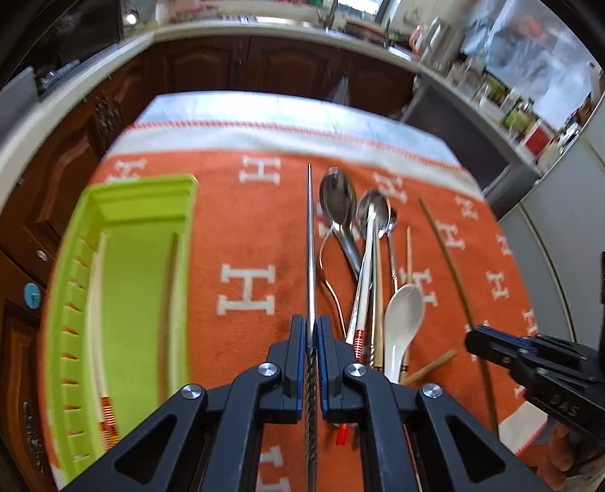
[request] Where in the image can you see a white ceramic spoon?
[reply] (402, 322)
[request] What's the distance from my viewpoint to the spot at pixel (327, 80)?
[reply] 81.9 cm.
[request] Is there an orange cloth in this image? Yes or no?
[reply] Yes.
